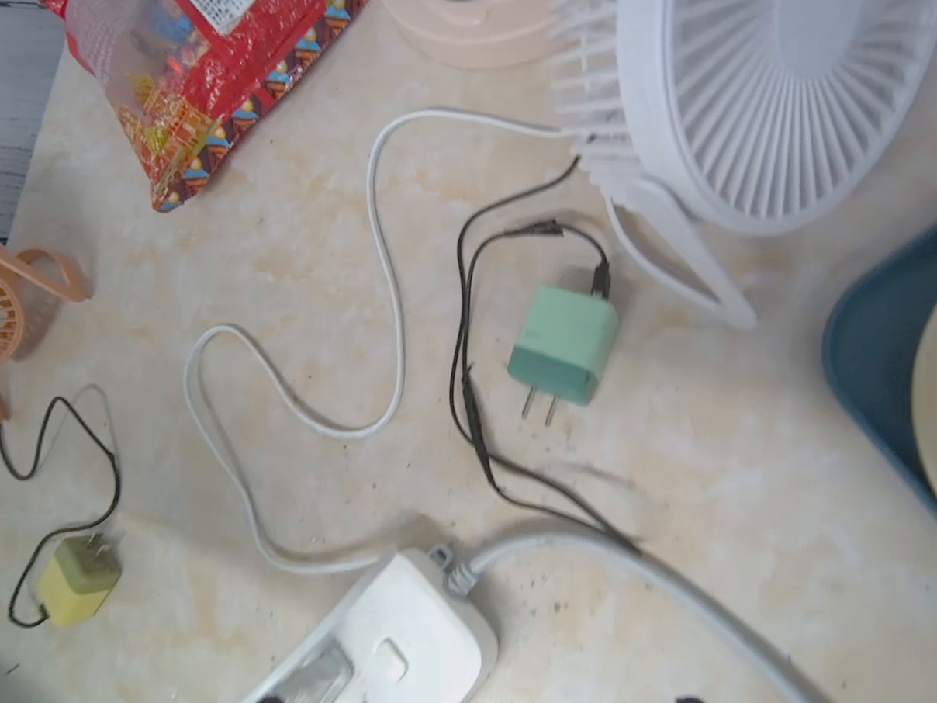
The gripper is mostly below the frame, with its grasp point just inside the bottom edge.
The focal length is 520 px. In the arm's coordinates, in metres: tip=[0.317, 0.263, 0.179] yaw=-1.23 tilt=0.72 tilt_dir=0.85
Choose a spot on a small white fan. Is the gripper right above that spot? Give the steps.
Small white fan: pixel (776, 60)
Spot straight below the gripper: (623, 569)
Offset right in the picture ≈ 0.067 m
Offset up in the picture ≈ 0.165 m
Picture right, in the arm's axes = (cos(yaw), sin(yaw)) = (cos(-1.23), sin(-1.23)) = (0.334, -0.942)
Picture up, in the arm's axes = (-sin(yaw), cos(yaw)) = (0.942, 0.334)
Move = offset right × picture right + offset up × picture up = 0.067 × (0.334, -0.942) + 0.165 × (0.942, 0.334) = (0.178, -0.008) m
Target = tip + move = (0.317, 0.263) + (0.178, -0.008) = (0.495, 0.255) m
Length of the move = √(0.178² + (-0.008)²) = 0.178 m
Lined up (within 0.02 m)? 0.178 ≥ 0.02, so no
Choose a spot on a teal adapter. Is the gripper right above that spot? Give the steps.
Teal adapter: pixel (562, 345)
Spot straight below the gripper: (623, 569)
Offset right in the picture ≈ -0.021 m
Offset up in the picture ≈ 0.097 m
Picture right, in the arm's axes = (cos(yaw), sin(yaw)) = (cos(-1.23), sin(-1.23)) = (0.334, -0.942)
Picture up, in the arm's axes = (-sin(yaw), cos(yaw)) = (0.942, 0.334)
Move = offset right × picture right + offset up × picture up = -0.021 × (0.334, -0.942) + 0.097 × (0.942, 0.334) = (0.084, 0.052) m
Target = tip + move = (0.317, 0.263) + (0.084, 0.052) = (0.401, 0.315) m
Length of the move = √(0.084² + 0.052²) = 0.099 m
Lined up (within 0.02 m)? 0.099 ≥ 0.02, so no
